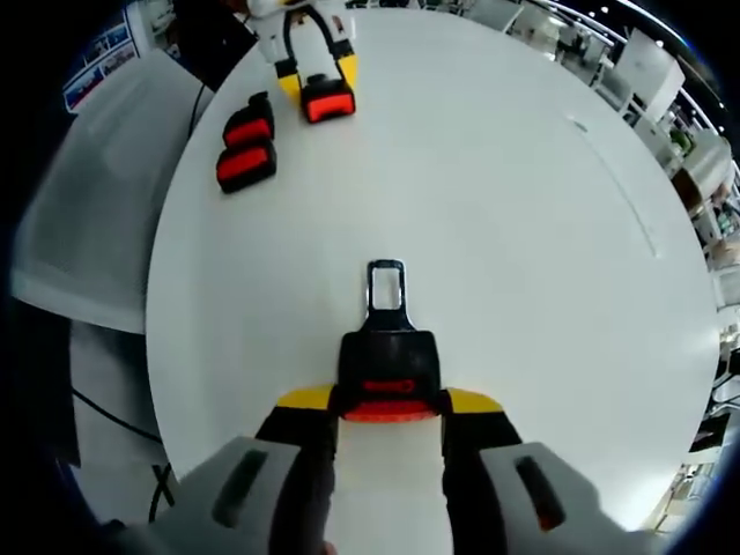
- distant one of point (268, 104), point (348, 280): Point (268, 104).
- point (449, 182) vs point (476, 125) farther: Point (476, 125).
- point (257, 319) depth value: 0.140 metres.
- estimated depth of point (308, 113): 0.188 metres.
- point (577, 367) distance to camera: 0.127 metres.
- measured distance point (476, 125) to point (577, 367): 0.248 metres.
